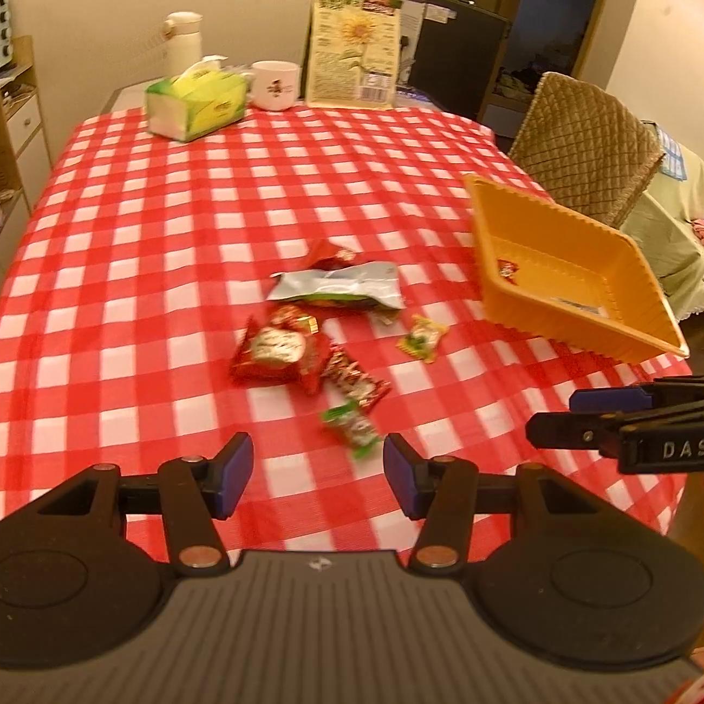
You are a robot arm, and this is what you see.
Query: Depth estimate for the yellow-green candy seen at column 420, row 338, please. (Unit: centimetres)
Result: 32.6 centimetres
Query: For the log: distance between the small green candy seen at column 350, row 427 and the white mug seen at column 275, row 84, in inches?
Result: 23.8 inches
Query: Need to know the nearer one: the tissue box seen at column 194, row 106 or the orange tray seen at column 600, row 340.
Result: The orange tray
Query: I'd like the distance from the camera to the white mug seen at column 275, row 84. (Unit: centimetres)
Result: 59.1 centimetres
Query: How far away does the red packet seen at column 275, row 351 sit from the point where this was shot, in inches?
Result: 11.0 inches
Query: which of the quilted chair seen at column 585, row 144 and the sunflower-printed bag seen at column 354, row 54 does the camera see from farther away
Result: The quilted chair
